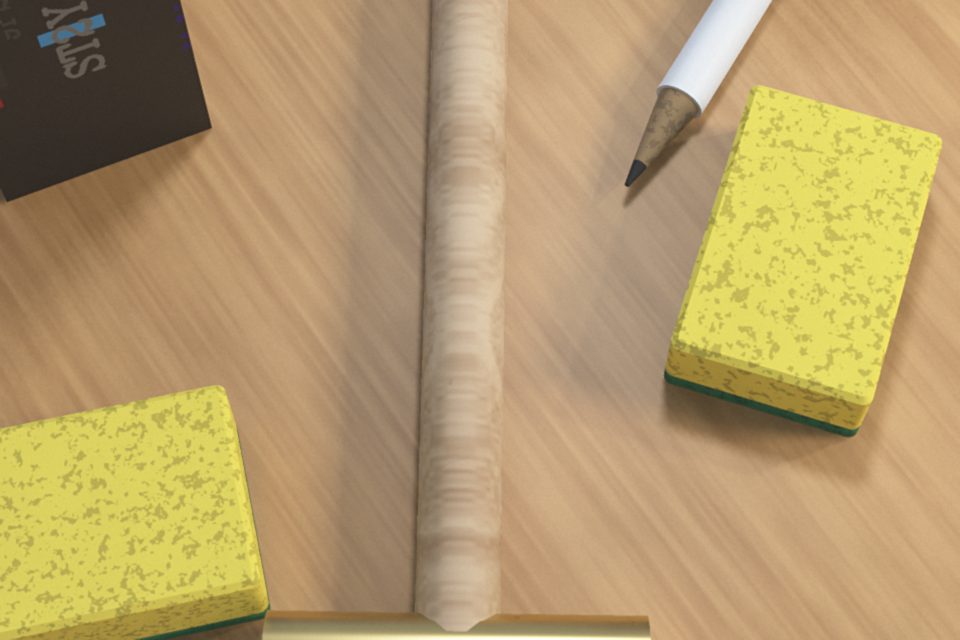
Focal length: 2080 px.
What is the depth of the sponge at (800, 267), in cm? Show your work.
Physical size ≈ 9.9 cm
Opposite edges: (760, 410), (846, 109)
Apparent size = √((846 − 760)² + (410 − 109)²) = 313 px
Depth = focal length × physical size ÷ apparent size = 2080 × 9.9 ÷ 313 = 65.8 cm
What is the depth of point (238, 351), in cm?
65.2
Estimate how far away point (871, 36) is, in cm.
69.8
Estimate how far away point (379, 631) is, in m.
0.590
